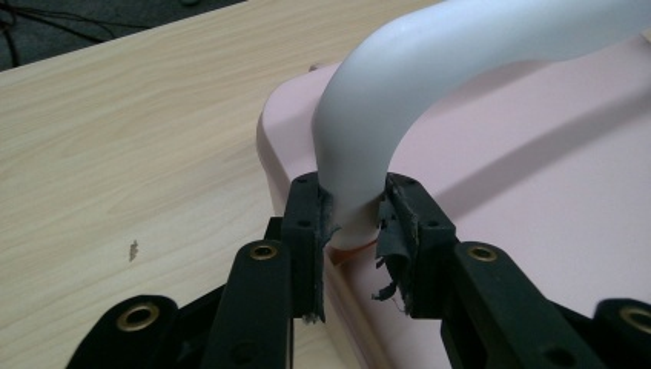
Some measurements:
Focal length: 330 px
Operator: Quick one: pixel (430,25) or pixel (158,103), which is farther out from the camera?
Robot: pixel (158,103)
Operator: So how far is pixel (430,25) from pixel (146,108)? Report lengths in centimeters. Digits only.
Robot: 30.2
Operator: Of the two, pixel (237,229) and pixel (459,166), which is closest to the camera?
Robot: pixel (459,166)
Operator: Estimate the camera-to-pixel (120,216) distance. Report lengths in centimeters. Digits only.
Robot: 26.6
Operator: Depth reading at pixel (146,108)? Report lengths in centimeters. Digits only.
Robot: 30.7
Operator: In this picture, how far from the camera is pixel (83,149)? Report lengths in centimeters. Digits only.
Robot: 28.6
